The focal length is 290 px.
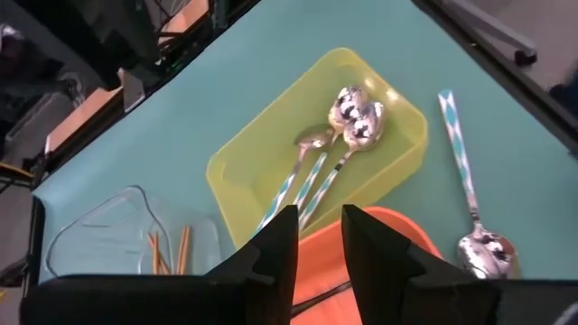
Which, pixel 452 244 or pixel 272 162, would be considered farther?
pixel 272 162

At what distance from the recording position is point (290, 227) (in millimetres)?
84

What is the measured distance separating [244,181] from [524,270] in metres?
0.26

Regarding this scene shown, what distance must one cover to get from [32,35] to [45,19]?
1.0cm

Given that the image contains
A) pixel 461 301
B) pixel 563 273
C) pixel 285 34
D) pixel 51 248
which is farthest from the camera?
pixel 51 248

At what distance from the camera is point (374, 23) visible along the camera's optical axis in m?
0.33

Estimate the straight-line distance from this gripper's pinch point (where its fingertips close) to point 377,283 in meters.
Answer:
0.04

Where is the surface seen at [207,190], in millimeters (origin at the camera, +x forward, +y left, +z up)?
(381, 110, -32)

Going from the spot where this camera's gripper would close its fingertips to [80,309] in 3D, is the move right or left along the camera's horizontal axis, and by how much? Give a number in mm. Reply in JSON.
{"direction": "left", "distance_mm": 36}

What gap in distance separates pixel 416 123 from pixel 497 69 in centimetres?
10.9

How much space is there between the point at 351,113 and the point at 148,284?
26.4cm

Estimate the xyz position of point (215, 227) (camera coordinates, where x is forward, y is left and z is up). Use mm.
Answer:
(356, 93, -76)

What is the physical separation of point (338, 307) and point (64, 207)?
54.6 centimetres

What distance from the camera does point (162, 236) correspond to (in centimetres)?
39.4

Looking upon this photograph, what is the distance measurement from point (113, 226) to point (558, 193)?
43.0 centimetres

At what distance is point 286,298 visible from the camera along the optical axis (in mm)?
72

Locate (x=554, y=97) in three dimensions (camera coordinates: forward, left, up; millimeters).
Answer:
(234, -212, 55)

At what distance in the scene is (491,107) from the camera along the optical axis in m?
0.25

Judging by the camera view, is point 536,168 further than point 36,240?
No

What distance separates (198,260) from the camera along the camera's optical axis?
13.90 inches

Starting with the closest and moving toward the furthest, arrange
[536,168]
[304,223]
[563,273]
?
[563,273], [536,168], [304,223]

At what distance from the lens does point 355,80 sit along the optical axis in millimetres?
284

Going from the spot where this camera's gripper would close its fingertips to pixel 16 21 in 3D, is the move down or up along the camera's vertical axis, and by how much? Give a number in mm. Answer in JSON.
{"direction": "up", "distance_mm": 74}

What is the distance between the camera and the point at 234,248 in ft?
1.09

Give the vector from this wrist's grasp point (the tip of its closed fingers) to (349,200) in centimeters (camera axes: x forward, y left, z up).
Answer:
(12.7, -3.7, -1.0)

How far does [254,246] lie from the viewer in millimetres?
71

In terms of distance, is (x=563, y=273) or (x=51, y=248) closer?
(x=563, y=273)
